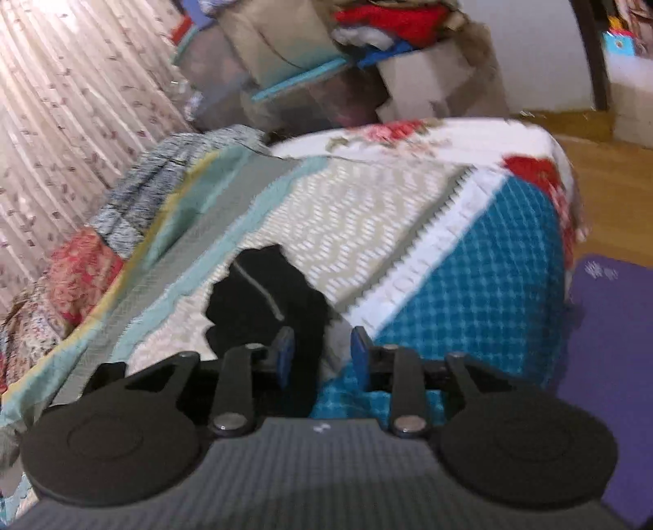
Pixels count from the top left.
**Quick one: depth of the surface at [540, 169], in metres? Digits only.**
0.261

**Quick one: depth of the patterned bedspread at pixel [469, 261], in metres? Digits only.**
0.227

**Quick one: depth of the surface at [218, 249], in metres? Digits only.**
0.522

**Quick one: depth of the surface at [435, 182], in metres? Digits only.**
0.310

**Quick one: depth of the surface at [374, 76], in metres? Digits only.**
0.590

**Quick one: depth of the surface at [94, 136], in metres? Digits only.**
1.011

**Compute the norm of the vector from the surface at [435, 182] to the patterned bedspread at pixel [469, 261]. Measure in metres. Digits only.**
0.120

**The surface at [413, 195] or the surface at [201, 91]: which one is farther away from the camera?**
surface at [201, 91]

